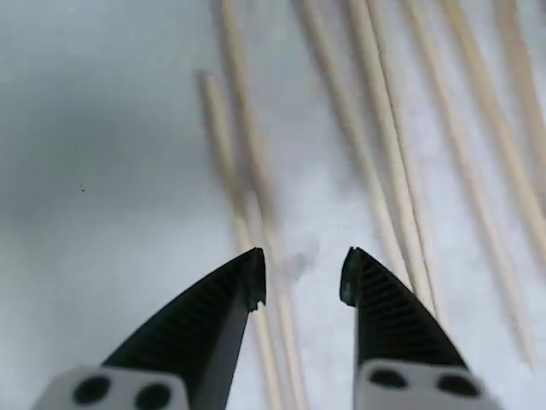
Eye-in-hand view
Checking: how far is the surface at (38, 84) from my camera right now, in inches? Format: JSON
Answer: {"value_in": 6.1}
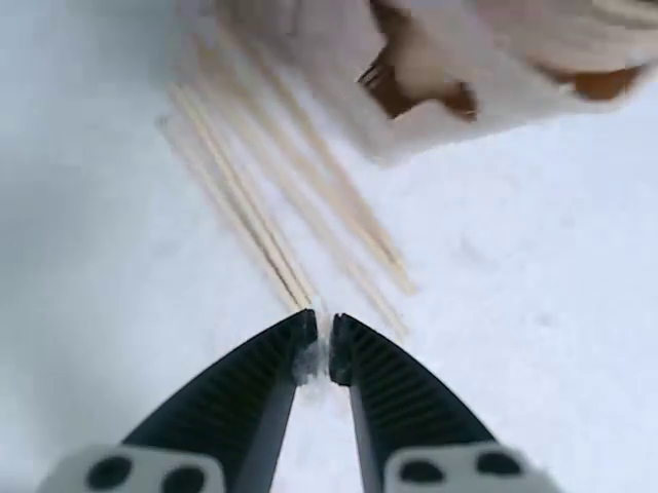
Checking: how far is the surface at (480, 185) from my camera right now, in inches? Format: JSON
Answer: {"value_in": 11.7}
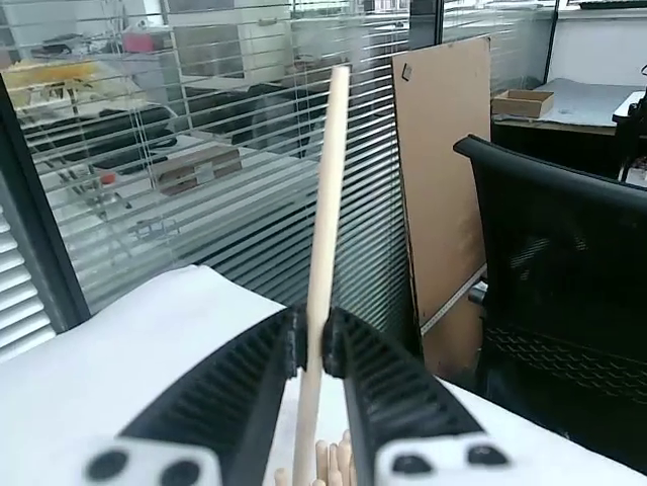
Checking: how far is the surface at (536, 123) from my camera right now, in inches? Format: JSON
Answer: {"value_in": 57.9}
